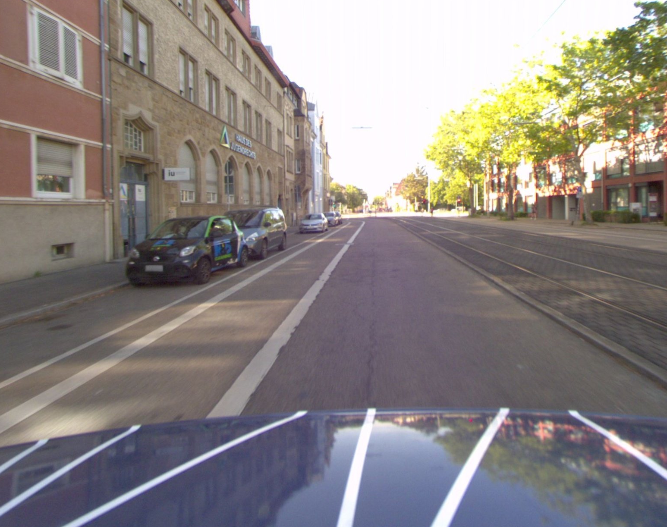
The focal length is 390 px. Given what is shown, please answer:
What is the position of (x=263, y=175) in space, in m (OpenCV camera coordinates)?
(-5.11, -6.64, 29.37)

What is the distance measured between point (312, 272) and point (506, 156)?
1321 inches

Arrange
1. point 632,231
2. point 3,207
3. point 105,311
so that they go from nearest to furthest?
1. point 105,311
2. point 3,207
3. point 632,231

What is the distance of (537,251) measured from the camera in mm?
12522

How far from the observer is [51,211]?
10.6 meters

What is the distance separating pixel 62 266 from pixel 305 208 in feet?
114

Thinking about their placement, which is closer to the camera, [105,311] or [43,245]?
[105,311]

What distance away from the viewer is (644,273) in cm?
805

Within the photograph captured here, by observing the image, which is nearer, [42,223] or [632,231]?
[42,223]

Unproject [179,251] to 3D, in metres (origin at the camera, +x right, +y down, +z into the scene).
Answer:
(-3.28, -0.31, 8.91)

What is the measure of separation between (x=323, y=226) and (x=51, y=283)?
19.2 metres

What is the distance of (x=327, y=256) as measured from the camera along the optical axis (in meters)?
14.1

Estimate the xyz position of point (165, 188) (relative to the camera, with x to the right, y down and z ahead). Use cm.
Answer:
(-651, -301, 1587)

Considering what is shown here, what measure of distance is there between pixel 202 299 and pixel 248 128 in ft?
65.5

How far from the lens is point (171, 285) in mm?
8824

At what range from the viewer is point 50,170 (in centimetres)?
1074

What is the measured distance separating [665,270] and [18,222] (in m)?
14.9

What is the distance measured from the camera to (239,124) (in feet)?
78.2

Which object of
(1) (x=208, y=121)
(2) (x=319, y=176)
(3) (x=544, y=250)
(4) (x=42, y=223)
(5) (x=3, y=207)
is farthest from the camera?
(2) (x=319, y=176)

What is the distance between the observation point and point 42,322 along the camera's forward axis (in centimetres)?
727

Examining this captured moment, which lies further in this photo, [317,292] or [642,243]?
[642,243]

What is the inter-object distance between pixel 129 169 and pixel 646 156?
33.3 m

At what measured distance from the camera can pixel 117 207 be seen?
13191mm
